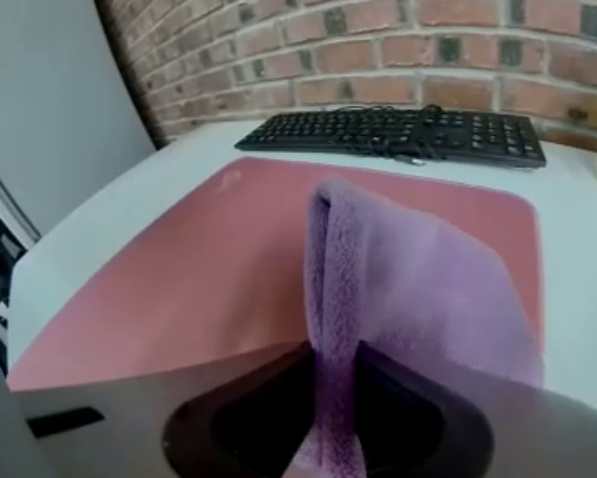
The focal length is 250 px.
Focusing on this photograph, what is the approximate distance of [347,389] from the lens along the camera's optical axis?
0.308 feet

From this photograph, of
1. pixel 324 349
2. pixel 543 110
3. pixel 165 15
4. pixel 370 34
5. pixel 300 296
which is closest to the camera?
pixel 324 349

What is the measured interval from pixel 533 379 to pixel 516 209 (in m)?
0.141

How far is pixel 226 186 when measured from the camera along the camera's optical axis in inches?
12.96

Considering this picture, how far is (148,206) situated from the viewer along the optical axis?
359 millimetres

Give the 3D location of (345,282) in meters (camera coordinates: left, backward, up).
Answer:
(-0.019, -0.099, -0.018)

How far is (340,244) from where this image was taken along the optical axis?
0.101 m

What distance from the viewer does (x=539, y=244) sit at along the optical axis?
0.139m

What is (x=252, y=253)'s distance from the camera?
22.2cm

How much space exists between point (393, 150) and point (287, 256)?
6.90 inches

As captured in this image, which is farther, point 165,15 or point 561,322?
point 165,15

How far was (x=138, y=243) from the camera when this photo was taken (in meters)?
0.290

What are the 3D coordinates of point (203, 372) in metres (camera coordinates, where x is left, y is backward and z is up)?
(0.033, -0.079, -0.045)

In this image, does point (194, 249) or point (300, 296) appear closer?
point (300, 296)

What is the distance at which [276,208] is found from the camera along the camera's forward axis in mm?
261

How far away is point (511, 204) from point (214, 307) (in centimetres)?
26.5

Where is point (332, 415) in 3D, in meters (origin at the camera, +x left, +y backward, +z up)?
(-0.012, -0.094, -0.075)

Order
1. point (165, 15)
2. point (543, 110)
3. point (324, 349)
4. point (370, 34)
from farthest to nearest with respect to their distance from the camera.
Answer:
point (165, 15)
point (370, 34)
point (543, 110)
point (324, 349)

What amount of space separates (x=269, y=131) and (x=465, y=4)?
0.349 m

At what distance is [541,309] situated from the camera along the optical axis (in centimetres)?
11.0

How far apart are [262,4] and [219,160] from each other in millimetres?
300

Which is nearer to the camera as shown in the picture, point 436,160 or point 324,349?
point 324,349

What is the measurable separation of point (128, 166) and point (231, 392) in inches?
38.06
